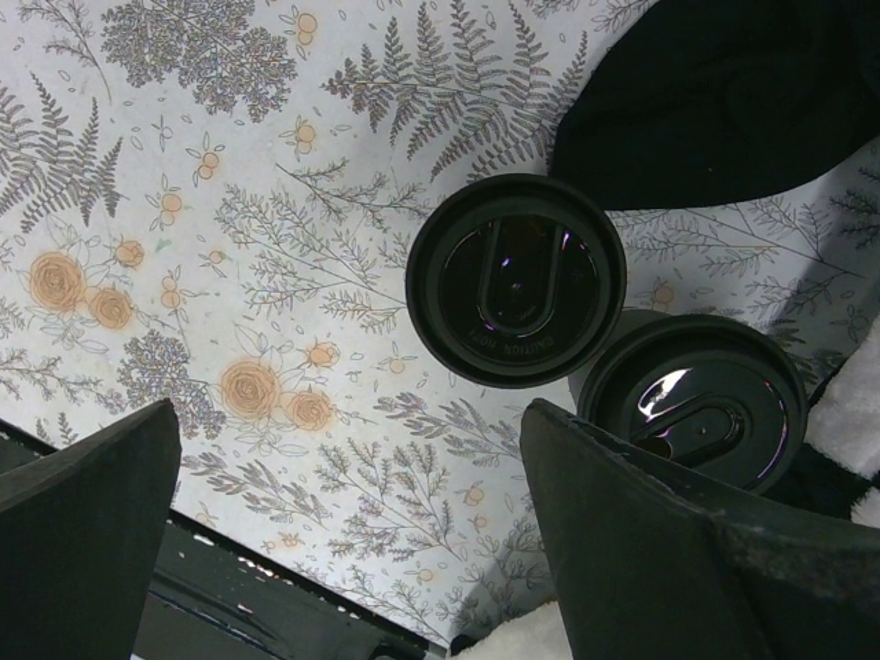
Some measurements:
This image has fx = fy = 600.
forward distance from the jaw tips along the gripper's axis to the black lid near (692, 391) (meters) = 0.05
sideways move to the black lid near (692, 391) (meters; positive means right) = 0.14
